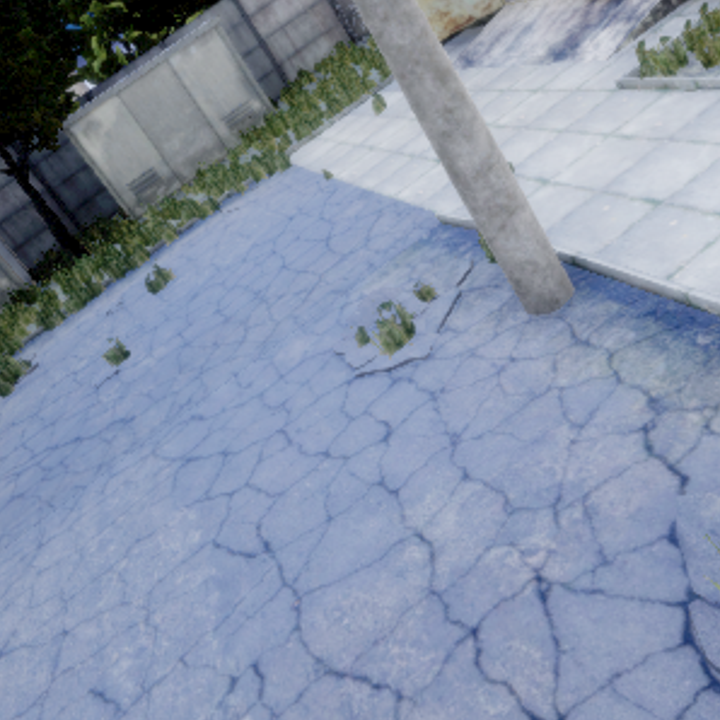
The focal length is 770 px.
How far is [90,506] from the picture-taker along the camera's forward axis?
9.33m

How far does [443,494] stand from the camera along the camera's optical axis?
6216 mm

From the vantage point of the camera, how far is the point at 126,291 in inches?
648

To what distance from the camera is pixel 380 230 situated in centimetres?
1123

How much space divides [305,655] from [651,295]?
4023 mm

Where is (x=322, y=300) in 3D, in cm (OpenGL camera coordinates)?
(-53, 84, -1038)

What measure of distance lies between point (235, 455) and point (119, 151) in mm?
15890

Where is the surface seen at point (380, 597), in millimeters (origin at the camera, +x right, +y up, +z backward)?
(125, -1658, -5739)

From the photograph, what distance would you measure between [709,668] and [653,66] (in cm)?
811

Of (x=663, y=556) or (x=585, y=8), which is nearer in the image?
(x=663, y=556)

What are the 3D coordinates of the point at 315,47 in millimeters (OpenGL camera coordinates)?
(-1605, 11033, -26019)

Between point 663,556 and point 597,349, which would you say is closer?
point 663,556

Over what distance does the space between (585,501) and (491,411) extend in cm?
141

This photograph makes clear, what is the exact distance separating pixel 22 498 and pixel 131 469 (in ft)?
7.26

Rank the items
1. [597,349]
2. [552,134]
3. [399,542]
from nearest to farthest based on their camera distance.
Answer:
[399,542], [597,349], [552,134]

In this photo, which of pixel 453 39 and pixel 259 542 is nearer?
pixel 259 542

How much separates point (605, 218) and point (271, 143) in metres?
13.0

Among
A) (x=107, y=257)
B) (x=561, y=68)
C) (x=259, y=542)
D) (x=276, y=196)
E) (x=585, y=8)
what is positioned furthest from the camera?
(x=107, y=257)

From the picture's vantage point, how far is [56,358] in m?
15.3

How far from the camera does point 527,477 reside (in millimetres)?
5871

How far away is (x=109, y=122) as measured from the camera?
2111 centimetres

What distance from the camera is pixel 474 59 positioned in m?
15.8

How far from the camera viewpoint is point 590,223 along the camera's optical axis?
818 cm
